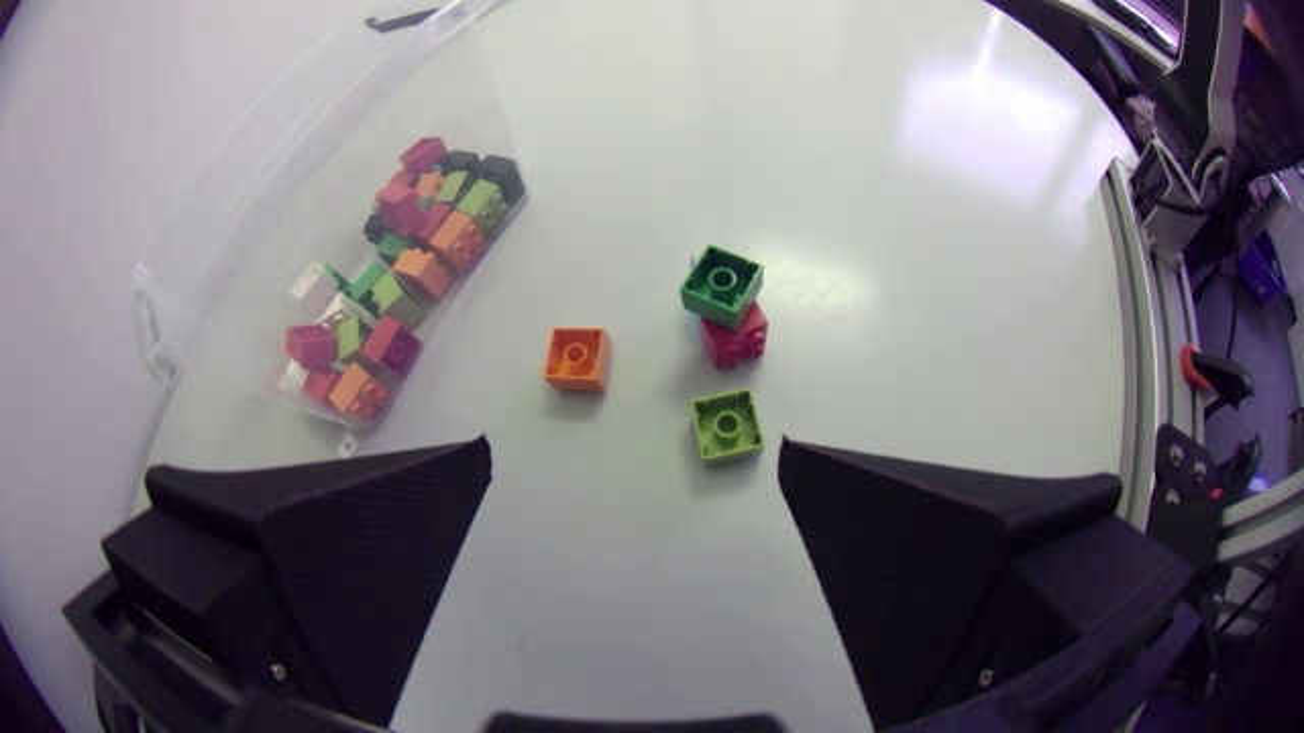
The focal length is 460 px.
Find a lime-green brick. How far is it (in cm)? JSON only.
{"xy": [726, 426], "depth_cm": 23.2}
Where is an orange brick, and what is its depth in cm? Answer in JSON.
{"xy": [577, 365], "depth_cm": 25.5}
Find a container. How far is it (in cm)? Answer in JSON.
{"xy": [392, 88], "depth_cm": 18.8}
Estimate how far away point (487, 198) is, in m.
0.31
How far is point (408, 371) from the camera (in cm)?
29.8
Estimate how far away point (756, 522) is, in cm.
21.6
